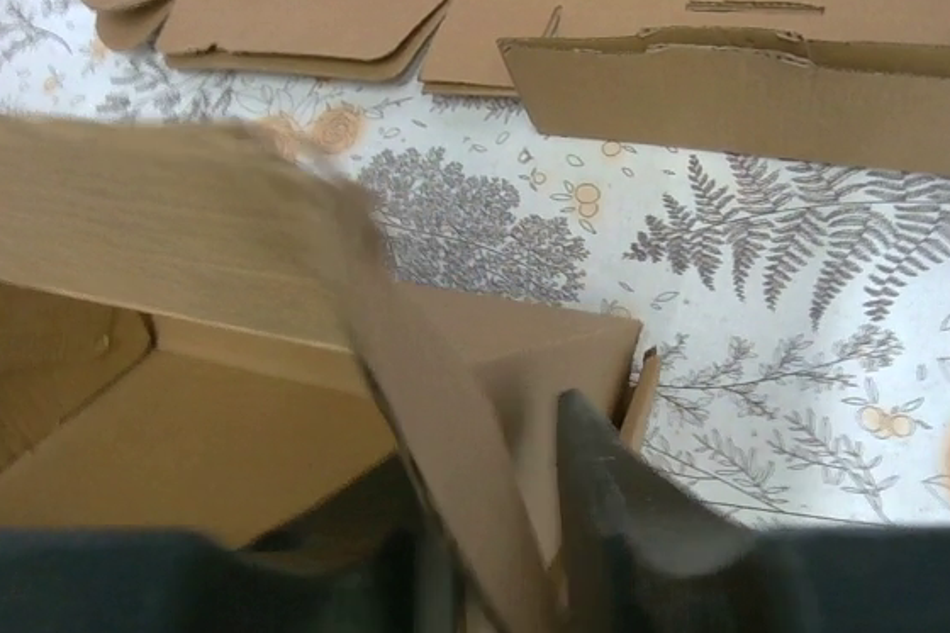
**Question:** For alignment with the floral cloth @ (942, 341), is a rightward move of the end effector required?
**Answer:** Yes.

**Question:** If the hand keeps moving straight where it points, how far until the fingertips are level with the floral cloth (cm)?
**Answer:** About 8.7 cm.

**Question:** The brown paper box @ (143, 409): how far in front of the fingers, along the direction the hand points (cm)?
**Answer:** About 9.1 cm.

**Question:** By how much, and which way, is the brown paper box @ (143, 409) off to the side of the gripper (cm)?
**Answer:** Left by 16.3 cm.

